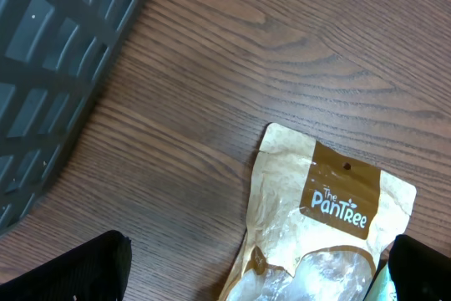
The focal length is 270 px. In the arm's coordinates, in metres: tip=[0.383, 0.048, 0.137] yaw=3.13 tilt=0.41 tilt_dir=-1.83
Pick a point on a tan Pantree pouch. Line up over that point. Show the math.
Tan Pantree pouch: pixel (331, 205)
Going straight down, the gripper lands at: (237, 180)
Offset right in the image ~ 0.072 m
Offset up in the image ~ -0.015 m
Image right, in the arm's axes = (cos(yaw), sin(yaw)) = (cos(3.13), sin(3.13)) = (-1.000, 0.012)
Image up, in the arm's axes = (-sin(yaw), cos(yaw)) = (-0.012, -1.000)
Move = offset right * image right + offset up * image up = 0.072 * (-1.000, 0.012) + (-0.015) * (-0.012, -1.000) = (-0.072, 0.016) m
New position = tip + move = (0.383, 0.048) + (-0.072, 0.016) = (0.311, 0.064) m
Distance to move = sqrt((-0.072)**2 + 0.016**2) = 0.074 m
Already lined up (within 0.02 m)? 0.074 >= 0.02, so no
